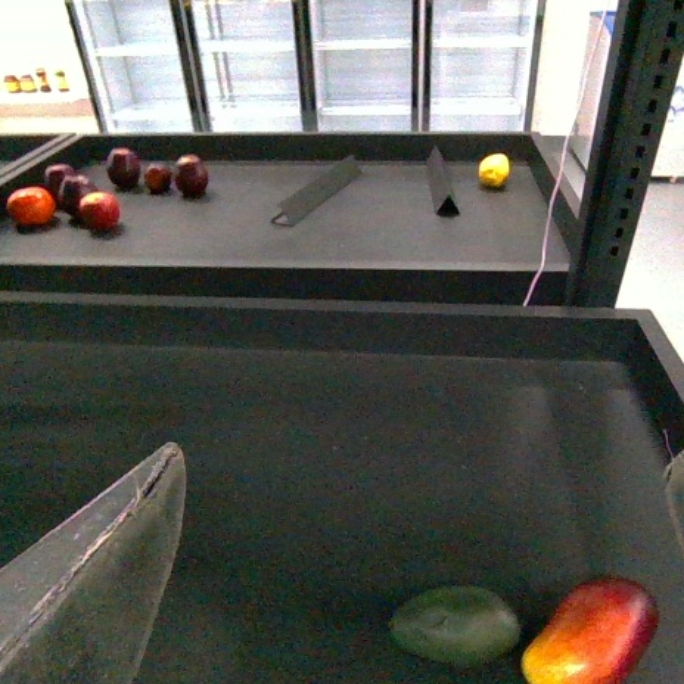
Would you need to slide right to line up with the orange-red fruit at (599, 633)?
yes
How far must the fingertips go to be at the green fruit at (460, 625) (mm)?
Close to 415 millimetres.
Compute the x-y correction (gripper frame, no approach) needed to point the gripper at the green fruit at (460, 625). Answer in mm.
Aligning the claw with the green fruit at (460, 625) in the gripper's frame takes 56 millimetres right and 355 millimetres down.
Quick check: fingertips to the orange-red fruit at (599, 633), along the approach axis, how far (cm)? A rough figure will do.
It's 20 centimetres.
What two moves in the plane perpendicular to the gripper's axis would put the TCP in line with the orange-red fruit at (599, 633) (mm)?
The gripper should go 161 millimetres right and 351 millimetres down.
